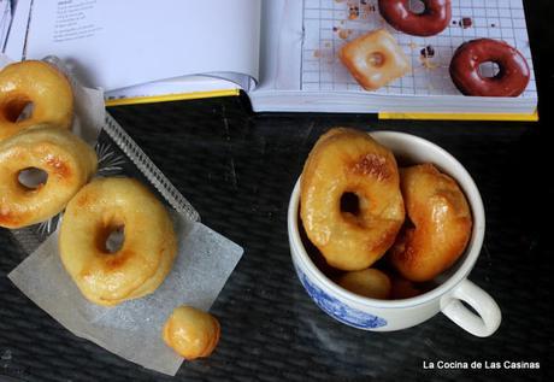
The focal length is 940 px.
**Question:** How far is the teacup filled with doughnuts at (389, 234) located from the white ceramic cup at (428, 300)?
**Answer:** Around 4.3 centimetres.

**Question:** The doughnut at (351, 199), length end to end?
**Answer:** close to 7.9 centimetres

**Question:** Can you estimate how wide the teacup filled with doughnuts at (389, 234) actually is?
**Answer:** That'd be about 11.1 centimetres.

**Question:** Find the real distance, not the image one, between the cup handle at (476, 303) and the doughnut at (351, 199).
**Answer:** Roughly 9.5 centimetres.

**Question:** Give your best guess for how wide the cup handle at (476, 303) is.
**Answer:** My estimate is 3.3 centimetres.

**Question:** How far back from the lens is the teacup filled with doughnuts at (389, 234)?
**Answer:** It's 52.5 centimetres away.

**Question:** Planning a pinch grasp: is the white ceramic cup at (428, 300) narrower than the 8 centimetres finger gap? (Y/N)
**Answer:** N

